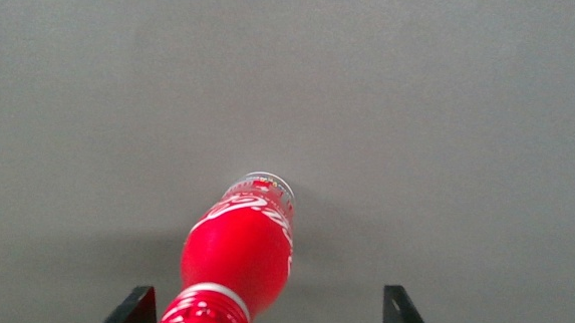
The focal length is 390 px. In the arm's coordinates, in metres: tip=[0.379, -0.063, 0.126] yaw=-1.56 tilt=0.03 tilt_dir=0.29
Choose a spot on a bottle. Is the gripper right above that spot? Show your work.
Bottle: pixel (237, 254)
Spot straight below the gripper: (265, 292)
Gap right in the image ≈ -0.010 m
Gap up in the image ≈ 0.018 m
Image right, in the arm's axes = (cos(yaw), sin(yaw)) = (cos(-1.56), sin(-1.56)) = (0.011, -1.000)
Image up, in the arm's axes = (-sin(yaw), cos(yaw)) = (1.000, 0.011)
Move = gap right × image right + gap up × image up = -0.010 × (0.011, -1.000) + 0.018 × (1.000, 0.011) = (0.018, 0.010) m
Goal = tip + move = (0.379, -0.063) + (0.018, 0.010) = (0.397, -0.053) m
Distance to move = √(0.018² + 0.010²) = 0.021 m
Lined up (within 0.02 m)? 0.021 ≥ 0.02, so no
